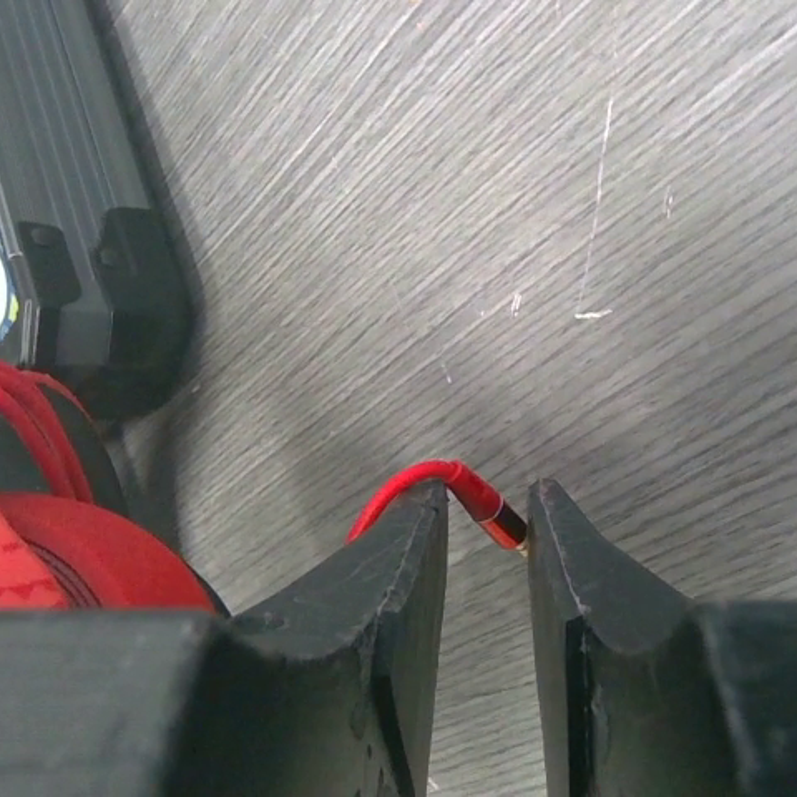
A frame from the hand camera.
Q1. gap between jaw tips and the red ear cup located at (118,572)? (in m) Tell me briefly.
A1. 0.069 meters away.

